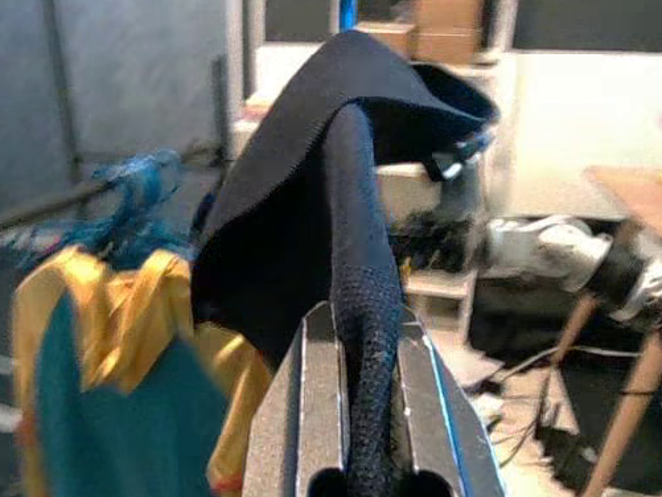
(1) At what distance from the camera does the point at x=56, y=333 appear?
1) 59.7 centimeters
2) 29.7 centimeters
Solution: 1)
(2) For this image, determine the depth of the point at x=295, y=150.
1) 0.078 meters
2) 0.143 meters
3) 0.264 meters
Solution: 2)
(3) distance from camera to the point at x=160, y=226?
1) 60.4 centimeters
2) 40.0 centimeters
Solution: 1)
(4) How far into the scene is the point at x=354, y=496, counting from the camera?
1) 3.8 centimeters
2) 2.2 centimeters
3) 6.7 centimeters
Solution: 3)
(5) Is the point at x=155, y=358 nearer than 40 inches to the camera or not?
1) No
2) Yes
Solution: 2)
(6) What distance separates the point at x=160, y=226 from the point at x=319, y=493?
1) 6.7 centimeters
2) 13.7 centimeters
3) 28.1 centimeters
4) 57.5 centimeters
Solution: 4)
